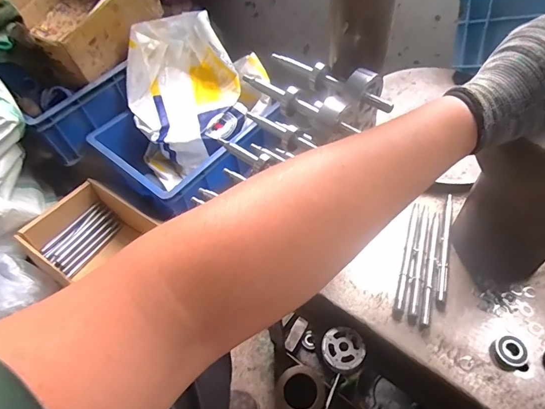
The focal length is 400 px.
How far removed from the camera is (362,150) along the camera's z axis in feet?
0.899

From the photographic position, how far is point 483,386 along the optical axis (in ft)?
1.364

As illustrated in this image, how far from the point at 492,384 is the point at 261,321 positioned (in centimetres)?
31.4

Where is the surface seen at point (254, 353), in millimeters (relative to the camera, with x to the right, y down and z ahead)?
(-37, 330, 885)

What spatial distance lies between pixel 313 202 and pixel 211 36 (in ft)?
2.655

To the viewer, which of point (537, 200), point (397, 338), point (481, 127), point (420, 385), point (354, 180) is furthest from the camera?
point (420, 385)

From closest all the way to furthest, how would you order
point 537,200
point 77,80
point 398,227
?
point 537,200, point 398,227, point 77,80

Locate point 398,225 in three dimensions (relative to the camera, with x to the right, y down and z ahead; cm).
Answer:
(17.0, 2.9, 53.0)

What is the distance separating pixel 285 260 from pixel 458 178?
0.417 meters

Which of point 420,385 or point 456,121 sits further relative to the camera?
point 420,385

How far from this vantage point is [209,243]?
222 millimetres

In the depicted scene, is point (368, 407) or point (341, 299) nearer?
point (341, 299)

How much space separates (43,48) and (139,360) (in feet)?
2.648

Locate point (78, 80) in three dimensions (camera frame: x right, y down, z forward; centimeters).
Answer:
(-41.5, -26.7, 88.0)

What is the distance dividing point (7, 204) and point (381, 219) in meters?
0.830

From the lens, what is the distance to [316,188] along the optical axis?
0.254 metres

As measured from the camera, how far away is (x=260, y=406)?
820mm

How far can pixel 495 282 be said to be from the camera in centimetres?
47.3

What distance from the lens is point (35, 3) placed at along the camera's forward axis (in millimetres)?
986

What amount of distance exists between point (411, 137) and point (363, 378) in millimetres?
661

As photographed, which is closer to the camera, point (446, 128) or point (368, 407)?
point (446, 128)

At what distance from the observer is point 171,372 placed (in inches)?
8.87

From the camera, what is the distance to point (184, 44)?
98.1 centimetres
